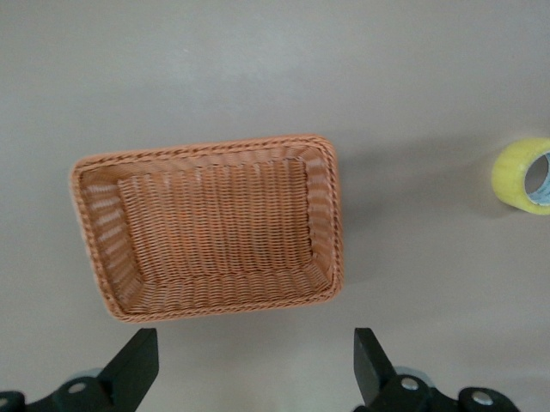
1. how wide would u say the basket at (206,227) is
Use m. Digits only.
0.241
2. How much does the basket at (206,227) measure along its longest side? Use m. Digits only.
0.341
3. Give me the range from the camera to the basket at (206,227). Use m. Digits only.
0.506
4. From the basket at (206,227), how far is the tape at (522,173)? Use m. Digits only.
0.462
